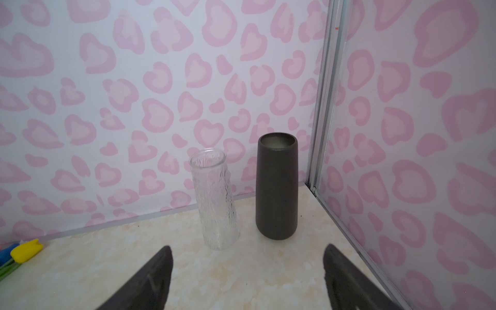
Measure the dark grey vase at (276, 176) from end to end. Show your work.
Real span ≈ 21.6 cm
Edges: (275, 239), (278, 132)
Span in pixels = √((278 - 275)² + (239 - 132)²) = 107 px
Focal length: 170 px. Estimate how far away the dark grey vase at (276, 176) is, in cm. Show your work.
Distance from the camera = focal length × real span / span in pixels = 170 × 21.6 / 107 = 34.3 cm
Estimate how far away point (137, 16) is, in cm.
31.1
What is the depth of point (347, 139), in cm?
41.9
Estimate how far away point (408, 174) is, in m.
0.30
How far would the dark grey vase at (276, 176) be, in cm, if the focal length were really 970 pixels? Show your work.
Distance from the camera = focal length × real span / span in pixels = 970 × 21.6 / 107 = 195.8 cm
